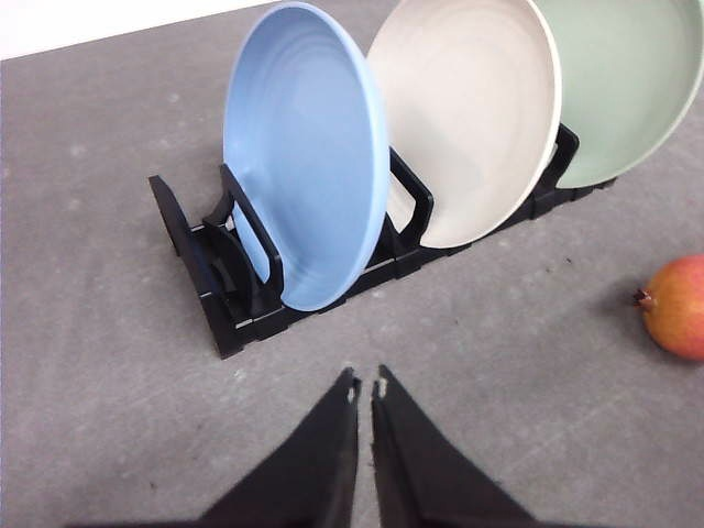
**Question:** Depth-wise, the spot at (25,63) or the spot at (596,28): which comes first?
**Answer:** the spot at (596,28)

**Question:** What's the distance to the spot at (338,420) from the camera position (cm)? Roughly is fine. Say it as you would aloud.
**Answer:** ten centimetres

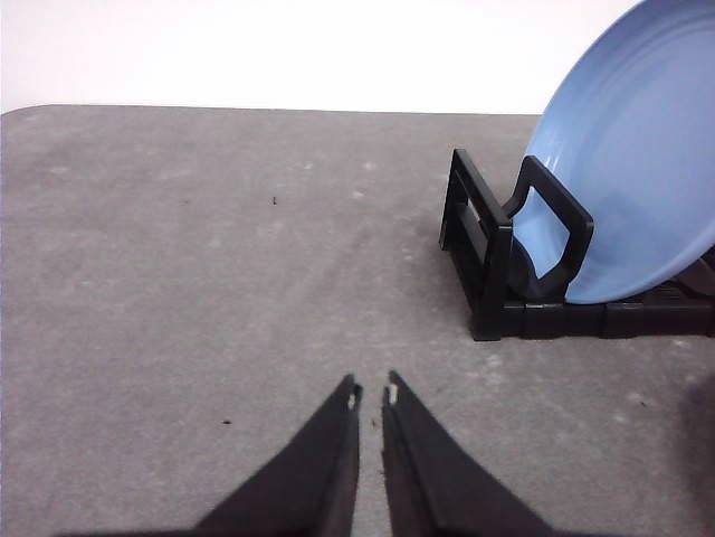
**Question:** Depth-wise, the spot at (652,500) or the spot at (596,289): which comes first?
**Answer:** the spot at (652,500)

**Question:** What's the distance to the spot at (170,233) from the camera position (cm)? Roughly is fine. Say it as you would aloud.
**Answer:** forty-one centimetres

